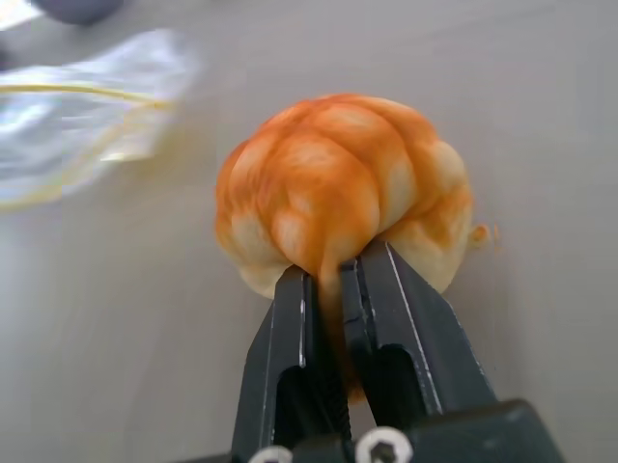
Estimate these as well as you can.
Of the surface at column 454, row 231 and the surface at column 512, row 280, the more distant from the viewpoint is the surface at column 512, row 280.
The photo places the surface at column 258, row 219 at a depth of 9 cm.
The distance between the camera and the surface at column 290, row 197 comes out to 8 cm.
As for the surface at column 306, row 394 and the surface at column 418, row 140, the farther away is the surface at column 418, row 140.
The surface at column 331, row 319 sits 7 cm from the camera.
